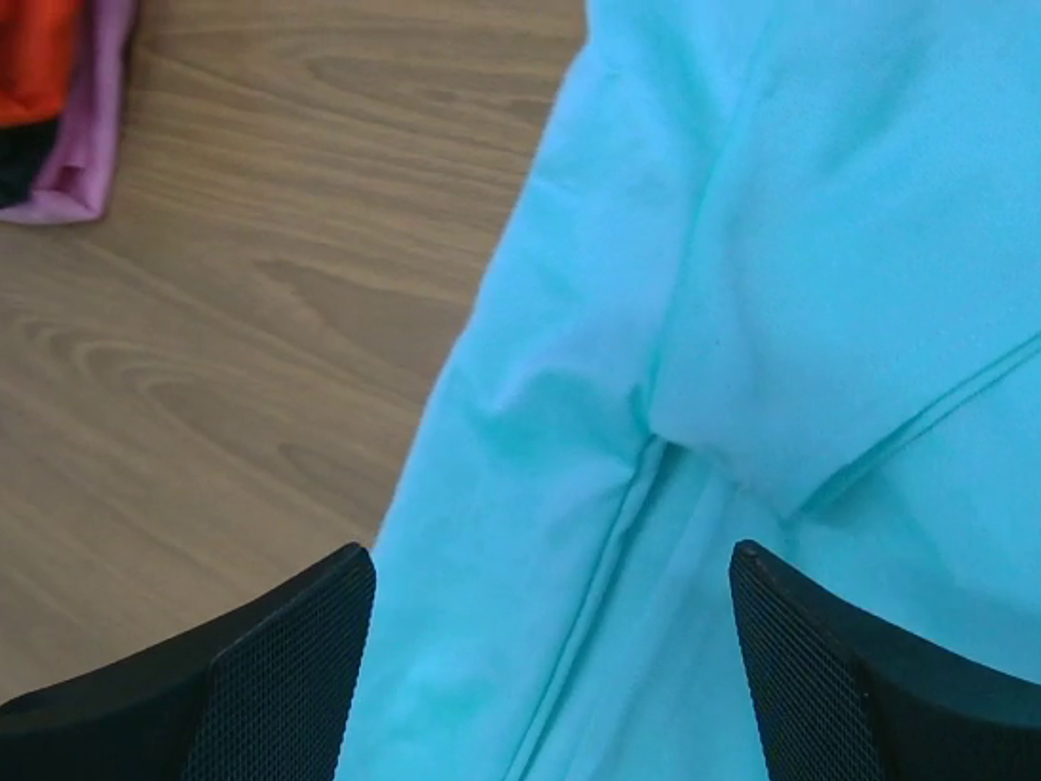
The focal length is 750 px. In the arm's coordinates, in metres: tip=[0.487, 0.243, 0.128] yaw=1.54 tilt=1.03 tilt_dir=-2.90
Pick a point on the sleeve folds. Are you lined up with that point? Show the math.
Sleeve folds: pixel (819, 247)
Spot straight below the gripper: (695, 548)
Error right in the image: about 0.044 m
Error up in the image: about 0.095 m
Image right, in the arm's axes = (cos(yaw), sin(yaw)) = (cos(1.54), sin(1.54)) = (0.031, 1.000)
Image up, in the arm's axes = (-sin(yaw), cos(yaw)) = (-1.000, 0.031)
Move = error right * image right + error up * image up = 0.044 * (0.031, 1.000) + 0.095 * (-1.000, 0.031) = (-0.094, 0.047) m
Goal = tip + move = (0.487, 0.243) + (-0.094, 0.047) = (0.393, 0.290) m
Length of the move = sqrt((-0.094)^2 + 0.047^2) = 0.105 m
Lined up (within 0.02 m)? 0.105 >= 0.02, so no
